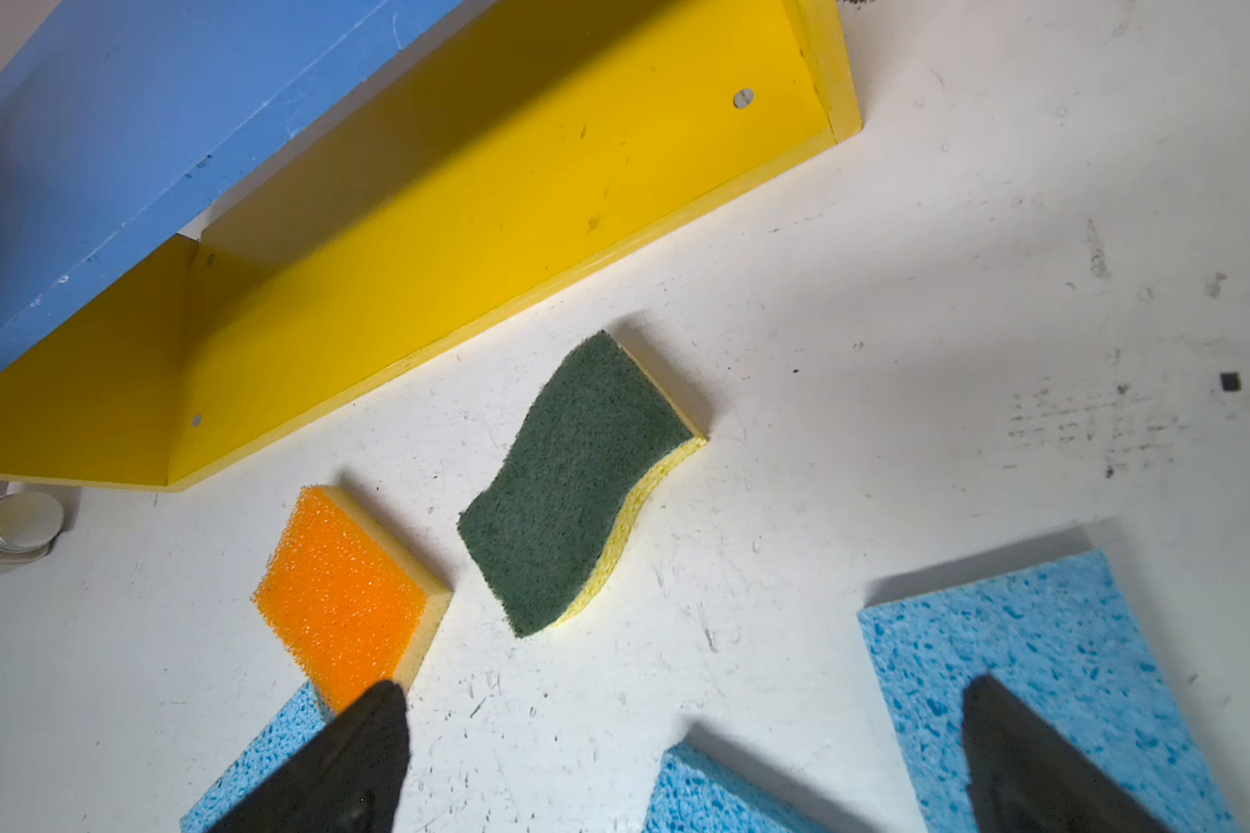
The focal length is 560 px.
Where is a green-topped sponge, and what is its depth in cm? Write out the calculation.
Location: (600, 440)
Opposite edges: (495, 594), (650, 378)
Span in the image = √((650 - 495)² + (594 - 378)²) = 266 px
True span ≈ 11.0 cm
Distance from the camera = focal length · true span / span in the image = 560 · 11.0 / 266 = 23.2 cm
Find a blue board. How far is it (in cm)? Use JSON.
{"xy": [246, 3], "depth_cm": 19.1}
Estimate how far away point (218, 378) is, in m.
0.399
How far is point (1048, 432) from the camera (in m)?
0.188
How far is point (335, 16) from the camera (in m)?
0.158
